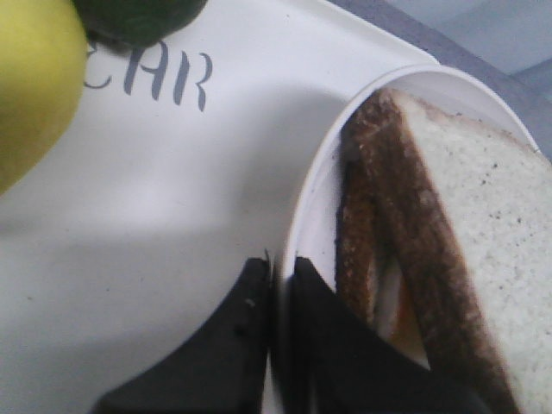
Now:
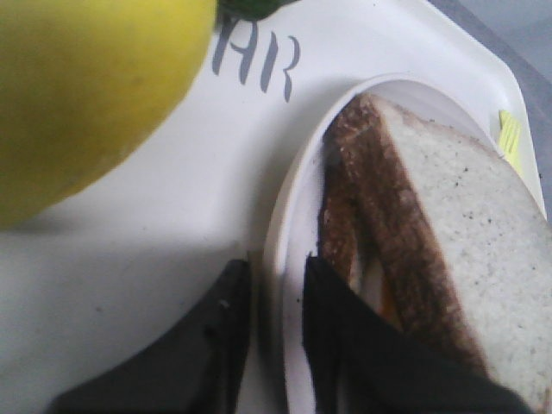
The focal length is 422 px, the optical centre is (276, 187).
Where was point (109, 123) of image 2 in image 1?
out of view
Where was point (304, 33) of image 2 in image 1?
[215, 48]
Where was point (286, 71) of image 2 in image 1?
[199, 84]
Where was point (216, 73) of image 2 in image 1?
[129, 93]
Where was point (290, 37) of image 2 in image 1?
[201, 54]
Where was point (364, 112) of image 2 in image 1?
moved
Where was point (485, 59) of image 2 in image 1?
[406, 53]
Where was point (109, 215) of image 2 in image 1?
[33, 221]
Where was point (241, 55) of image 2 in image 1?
[152, 75]
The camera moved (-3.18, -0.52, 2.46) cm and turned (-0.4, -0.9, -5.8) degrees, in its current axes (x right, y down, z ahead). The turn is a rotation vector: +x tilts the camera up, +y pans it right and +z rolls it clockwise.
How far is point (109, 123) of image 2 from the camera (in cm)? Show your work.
Match in image 1: out of view, so can't triangulate
Depth: about 6.7 cm
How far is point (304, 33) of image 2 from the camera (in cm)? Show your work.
Match in image 1: (215, 48)
Lens distortion: small
With the camera's turn undone = (215, 48) rotated by (0.4, 0.9, 5.8) degrees = (236, 40)
Parallax in x = 236 - 304 = -68 px
Pixels from centre = 236 - 276 = -40 px
Depth = (focal length * move right - pixels from centre * move ahead) / parallax = (422 * (-3.18) - (-40) * 2.46) / (-68) = (-1341.96 - (-98.4)) / (-68) = -1243.56 / (-68) = 18.3 cm
